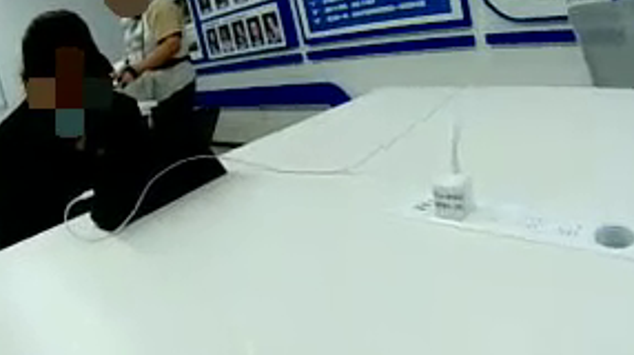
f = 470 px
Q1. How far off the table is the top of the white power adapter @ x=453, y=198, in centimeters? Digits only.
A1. 4.1

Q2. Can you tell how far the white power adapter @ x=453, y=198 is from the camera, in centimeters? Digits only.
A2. 42.6

